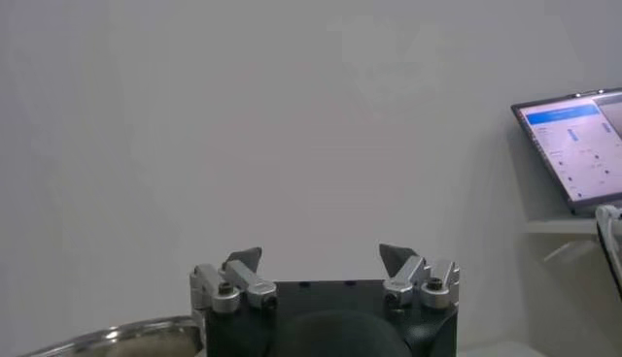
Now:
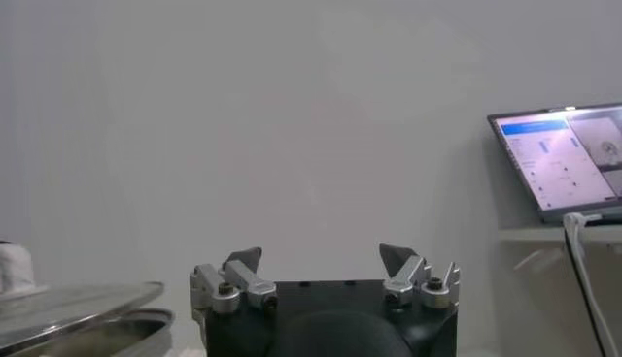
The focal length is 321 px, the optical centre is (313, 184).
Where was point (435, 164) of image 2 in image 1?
[458, 158]
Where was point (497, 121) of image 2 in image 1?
[521, 111]
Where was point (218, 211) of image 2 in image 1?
[244, 215]
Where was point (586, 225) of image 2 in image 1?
[619, 218]
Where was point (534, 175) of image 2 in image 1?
[562, 164]
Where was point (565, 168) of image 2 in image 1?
[596, 156]
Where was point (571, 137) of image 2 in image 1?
[603, 122]
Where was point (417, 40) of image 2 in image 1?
[434, 32]
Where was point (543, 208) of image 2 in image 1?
[573, 198]
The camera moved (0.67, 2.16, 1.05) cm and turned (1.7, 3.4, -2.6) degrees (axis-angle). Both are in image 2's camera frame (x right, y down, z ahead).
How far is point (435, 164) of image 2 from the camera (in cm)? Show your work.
In image 1: (458, 158)
Lens distortion: small
With the camera's turn undone = (458, 158) rotated by (-1.7, -3.4, 2.6) degrees = (436, 174)
Disparity in y = 174 - 164 = 10 px
Pixels from centre = 174 - 184 = -10 px
Depth = (focal length × move down - pixels from centre × move ahead) / disparity = (321 × 2.16 - (-10) × 1.05) / 10 = (693.36 - (-10.5)) / 10 = 703.86 / 10 = 70.4 cm
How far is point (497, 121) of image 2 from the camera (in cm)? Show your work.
In image 1: (521, 111)
Lens distortion: small
With the camera's turn undone = (521, 111) rotated by (-1.7, -3.4, 2.6) degrees = (497, 132)
Disparity in y = 132 - 121 = 11 px
Pixels from centre = 132 - 184 = -52 px
Depth = (focal length × move down - pixels from centre × move ahead) / disparity = (321 × 2.16 - (-52) × 1.05) / 11 = (693.36 - (-54.6)) / 11 = 747.96 / 11 = 68.0 cm
